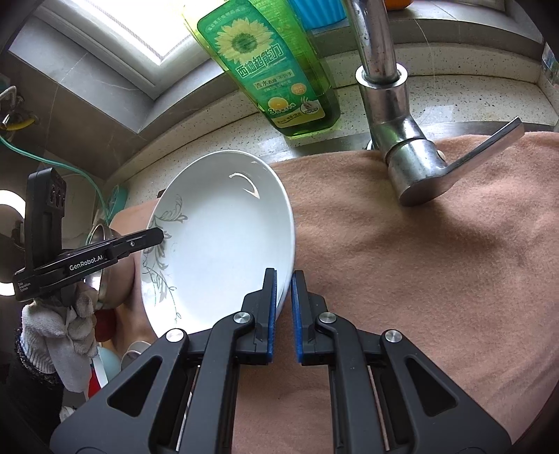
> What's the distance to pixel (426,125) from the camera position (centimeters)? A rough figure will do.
Around 18 cm.
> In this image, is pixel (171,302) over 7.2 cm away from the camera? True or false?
True
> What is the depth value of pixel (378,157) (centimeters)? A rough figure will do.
Its depth is about 16 cm.
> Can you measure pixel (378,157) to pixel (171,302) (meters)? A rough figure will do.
About 0.23 m.
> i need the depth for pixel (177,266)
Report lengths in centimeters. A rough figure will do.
Estimated at 19 cm.
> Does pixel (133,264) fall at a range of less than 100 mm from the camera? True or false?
False
